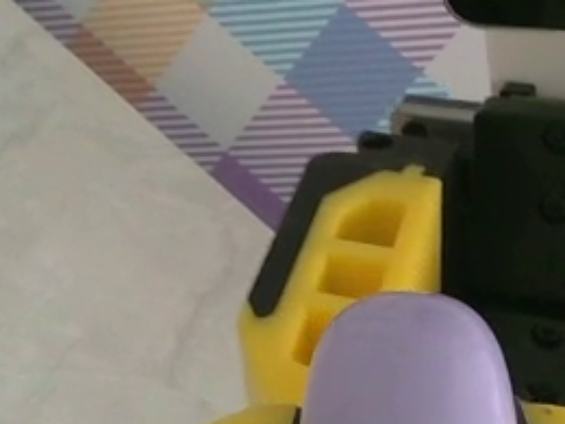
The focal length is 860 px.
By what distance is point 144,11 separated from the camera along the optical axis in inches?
30.37

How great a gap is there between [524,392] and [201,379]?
0.38 meters

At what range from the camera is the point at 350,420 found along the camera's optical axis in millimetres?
72

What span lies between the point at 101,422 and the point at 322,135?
0.35 m

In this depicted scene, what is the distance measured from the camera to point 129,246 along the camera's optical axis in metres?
0.59

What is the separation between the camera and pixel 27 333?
490 millimetres

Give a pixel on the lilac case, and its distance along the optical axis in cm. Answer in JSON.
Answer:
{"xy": [400, 418], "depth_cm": 7.0}

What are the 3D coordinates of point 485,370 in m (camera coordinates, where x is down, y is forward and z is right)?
(0.014, 0.075, 0.018)

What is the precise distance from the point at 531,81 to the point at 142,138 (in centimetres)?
54.6

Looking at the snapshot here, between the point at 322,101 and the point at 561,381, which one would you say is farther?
the point at 322,101

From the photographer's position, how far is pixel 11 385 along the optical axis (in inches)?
18.20

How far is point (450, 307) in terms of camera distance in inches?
3.19

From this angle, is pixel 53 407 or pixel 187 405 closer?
pixel 53 407

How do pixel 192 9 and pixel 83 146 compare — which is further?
pixel 192 9

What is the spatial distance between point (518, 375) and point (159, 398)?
357 millimetres

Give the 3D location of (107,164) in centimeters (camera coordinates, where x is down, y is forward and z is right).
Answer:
(-3.6, 64.2, -12.5)

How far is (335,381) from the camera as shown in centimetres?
7.6

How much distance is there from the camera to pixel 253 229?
695 millimetres
